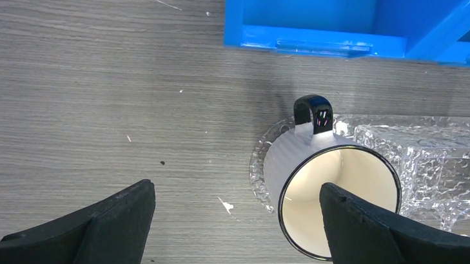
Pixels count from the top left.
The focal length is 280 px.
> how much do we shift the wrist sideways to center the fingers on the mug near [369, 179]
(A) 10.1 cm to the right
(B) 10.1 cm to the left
A
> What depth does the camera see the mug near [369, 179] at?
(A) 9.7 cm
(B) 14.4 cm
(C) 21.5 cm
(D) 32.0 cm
C
